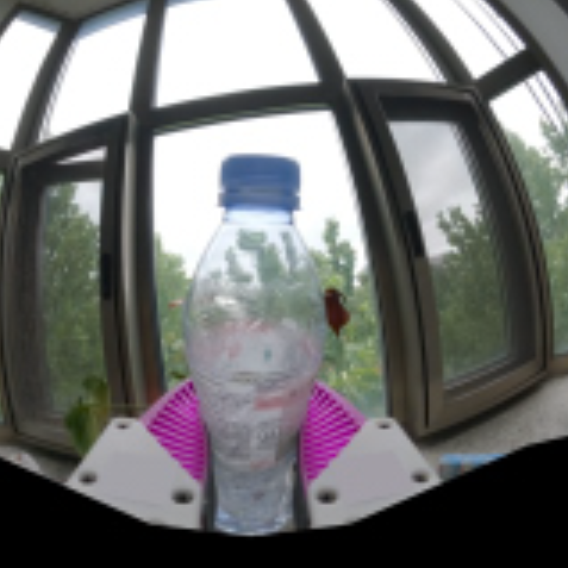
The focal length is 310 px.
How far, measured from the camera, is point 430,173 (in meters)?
0.884

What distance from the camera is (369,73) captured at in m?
0.980

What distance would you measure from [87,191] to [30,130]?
603mm

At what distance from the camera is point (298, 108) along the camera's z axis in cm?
93.7

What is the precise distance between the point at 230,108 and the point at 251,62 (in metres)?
0.286

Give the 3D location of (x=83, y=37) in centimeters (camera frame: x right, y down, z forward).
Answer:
(-108.8, -136.1, 103.5)

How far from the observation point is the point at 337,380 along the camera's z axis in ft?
2.729

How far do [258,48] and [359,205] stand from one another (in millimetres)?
792

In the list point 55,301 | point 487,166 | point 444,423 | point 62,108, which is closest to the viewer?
point 444,423

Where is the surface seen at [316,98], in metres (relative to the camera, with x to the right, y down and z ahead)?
(0.125, -0.624, 0.926)

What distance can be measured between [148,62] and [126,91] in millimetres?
164

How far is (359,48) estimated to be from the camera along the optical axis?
3.296 ft

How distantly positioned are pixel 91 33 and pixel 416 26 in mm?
1749

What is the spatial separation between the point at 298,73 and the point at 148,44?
717 mm

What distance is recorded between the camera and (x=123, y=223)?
77.3 cm

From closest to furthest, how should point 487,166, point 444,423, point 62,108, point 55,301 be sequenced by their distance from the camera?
1. point 444,423
2. point 55,301
3. point 487,166
4. point 62,108

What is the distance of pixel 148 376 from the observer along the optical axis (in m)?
0.805

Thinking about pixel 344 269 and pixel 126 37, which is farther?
pixel 126 37

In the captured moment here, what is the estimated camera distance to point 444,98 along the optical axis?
845 millimetres

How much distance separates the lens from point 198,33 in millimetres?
1022

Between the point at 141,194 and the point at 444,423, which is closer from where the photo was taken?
the point at 444,423

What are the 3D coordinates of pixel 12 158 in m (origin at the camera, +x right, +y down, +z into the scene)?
(-1.088, -0.480, 0.815)

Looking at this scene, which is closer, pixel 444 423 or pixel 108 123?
pixel 444 423
